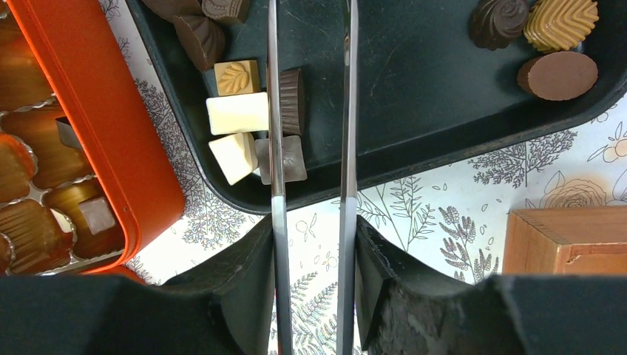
right or left: to end up in the horizontal centre of the frame, which way does the orange compartment box at x=63, y=26 move? Format: JSON -> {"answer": "right"}
Compared with the orange compartment box at x=63, y=26, is the black tray at x=447, y=110 on the right or the left in the picture? Format: JSON -> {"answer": "right"}
To put the orange compartment box at x=63, y=26 at the black tray at x=447, y=110, which way in the frame must it move? Answer with up or down. Format: JSON -> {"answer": "down"}
